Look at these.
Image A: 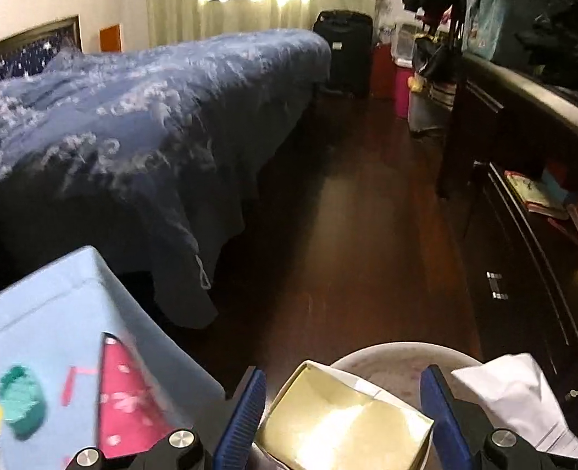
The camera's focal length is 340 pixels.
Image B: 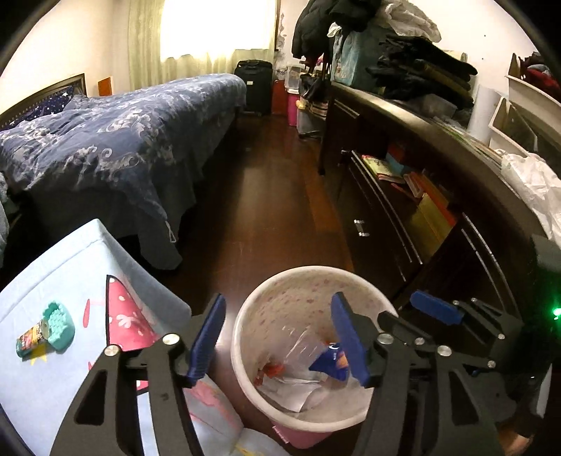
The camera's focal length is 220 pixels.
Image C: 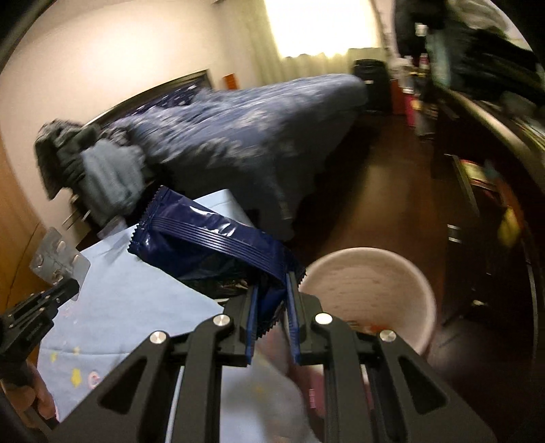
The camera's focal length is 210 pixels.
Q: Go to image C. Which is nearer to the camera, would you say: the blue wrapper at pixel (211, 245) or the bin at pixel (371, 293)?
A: The blue wrapper
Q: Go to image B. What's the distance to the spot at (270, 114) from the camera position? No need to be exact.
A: 236 centimetres
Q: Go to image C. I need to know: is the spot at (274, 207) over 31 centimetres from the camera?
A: Yep
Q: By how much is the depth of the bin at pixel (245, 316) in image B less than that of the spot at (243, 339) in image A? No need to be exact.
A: 54 centimetres
